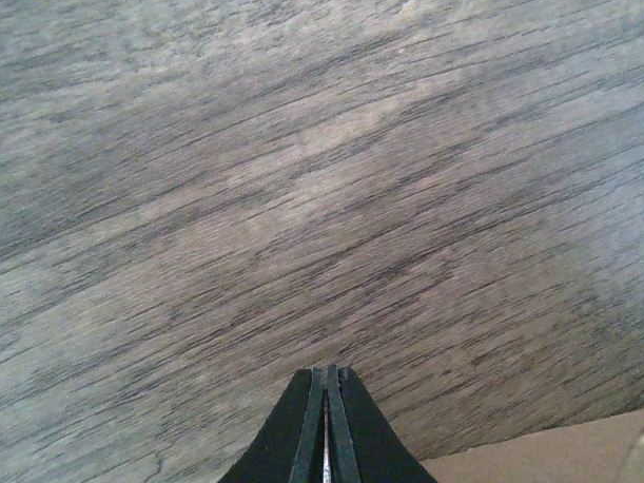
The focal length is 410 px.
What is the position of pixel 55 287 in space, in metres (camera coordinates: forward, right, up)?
(0.086, -0.056, -0.010)

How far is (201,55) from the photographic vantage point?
0.282 ft

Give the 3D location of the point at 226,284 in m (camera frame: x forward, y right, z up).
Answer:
(0.092, -0.021, -0.009)

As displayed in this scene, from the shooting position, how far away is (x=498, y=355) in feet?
0.35

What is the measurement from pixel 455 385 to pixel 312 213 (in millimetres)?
57

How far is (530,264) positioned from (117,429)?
10.6cm

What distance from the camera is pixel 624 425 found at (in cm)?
11.4

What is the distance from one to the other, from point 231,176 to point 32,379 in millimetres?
60

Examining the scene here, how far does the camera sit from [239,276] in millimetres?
92

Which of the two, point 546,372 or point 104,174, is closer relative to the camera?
point 104,174

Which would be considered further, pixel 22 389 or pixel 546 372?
pixel 546 372

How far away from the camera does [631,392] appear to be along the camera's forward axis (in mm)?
114

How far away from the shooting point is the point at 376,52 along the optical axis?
9.2 centimetres

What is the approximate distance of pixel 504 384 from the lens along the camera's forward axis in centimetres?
10.7

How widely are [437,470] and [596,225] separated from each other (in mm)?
76

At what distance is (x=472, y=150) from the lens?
99 millimetres

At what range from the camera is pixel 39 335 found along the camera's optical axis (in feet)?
0.28

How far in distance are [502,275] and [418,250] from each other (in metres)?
0.02

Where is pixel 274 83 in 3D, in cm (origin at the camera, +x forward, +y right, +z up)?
(8.9, -1.0, 3.4)

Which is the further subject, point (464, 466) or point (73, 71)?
point (464, 466)

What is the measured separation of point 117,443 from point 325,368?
0.05 m
